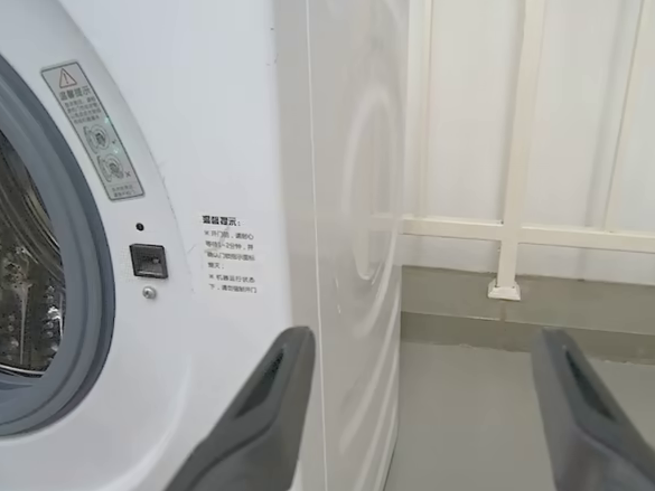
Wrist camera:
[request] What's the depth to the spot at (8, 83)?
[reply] 36.6 cm
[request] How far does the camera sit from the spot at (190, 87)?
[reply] 31.3 cm
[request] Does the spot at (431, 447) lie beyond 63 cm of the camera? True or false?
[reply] true
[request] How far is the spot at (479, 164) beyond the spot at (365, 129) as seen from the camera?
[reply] 80.1 cm
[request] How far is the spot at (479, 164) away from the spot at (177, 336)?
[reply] 105.8 cm
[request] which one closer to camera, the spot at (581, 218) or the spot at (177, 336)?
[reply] the spot at (177, 336)
